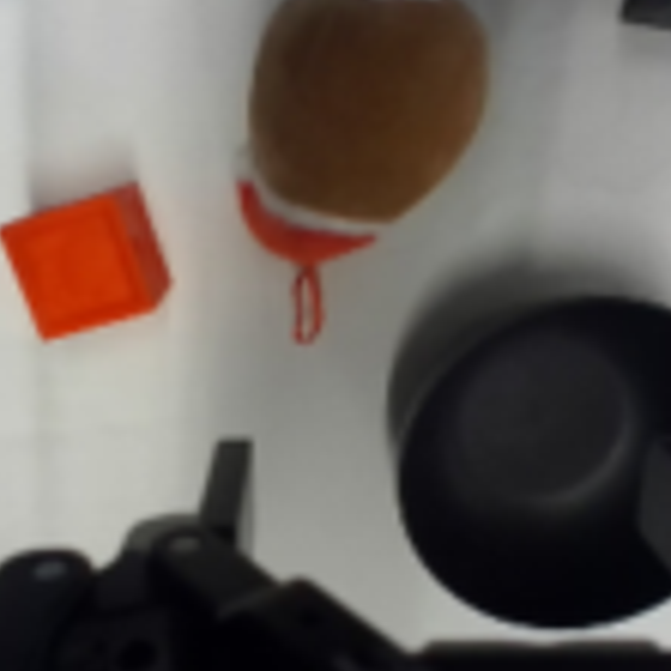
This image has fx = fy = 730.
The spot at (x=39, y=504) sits 41.1 centimeters from the camera.
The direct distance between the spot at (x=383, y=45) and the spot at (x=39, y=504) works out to 30.9 centimeters.
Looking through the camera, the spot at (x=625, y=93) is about 36.3 centimeters away.
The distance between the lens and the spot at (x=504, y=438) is 40.1 centimeters.
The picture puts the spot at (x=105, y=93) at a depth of 35.3 centimeters.
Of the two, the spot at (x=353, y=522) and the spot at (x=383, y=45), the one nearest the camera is the spot at (x=383, y=45).
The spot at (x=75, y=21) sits 34.4 centimeters from the camera.
